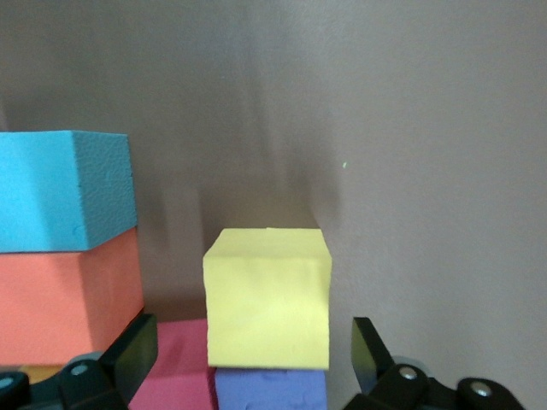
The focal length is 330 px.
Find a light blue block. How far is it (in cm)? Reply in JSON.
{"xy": [67, 196], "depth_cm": 15.5}
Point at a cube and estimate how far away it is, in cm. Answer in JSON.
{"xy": [267, 277], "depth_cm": 15.8}
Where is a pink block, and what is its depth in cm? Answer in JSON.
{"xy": [179, 383], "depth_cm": 17.4}
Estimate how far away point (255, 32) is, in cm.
19.5
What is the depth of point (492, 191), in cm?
21.0
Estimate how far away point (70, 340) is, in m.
0.17
